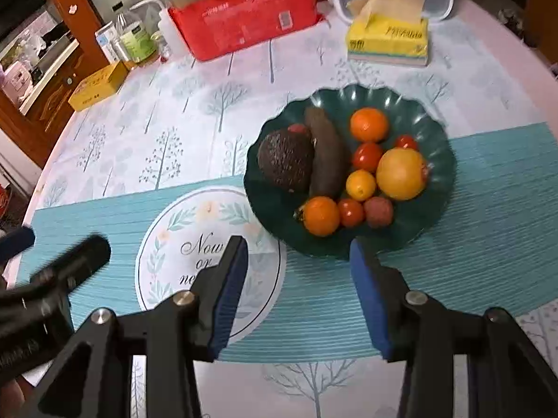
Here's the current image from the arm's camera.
Query: What's the minimum gripper opening that fits around the avocado at (285, 153)? Answer in centimeters. Format: JSON
Result: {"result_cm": 6.0}
Query: What's the range from the camera to the lemon at (403, 169)? Answer in centimeters. Format: JSON
Result: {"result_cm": 26.4}
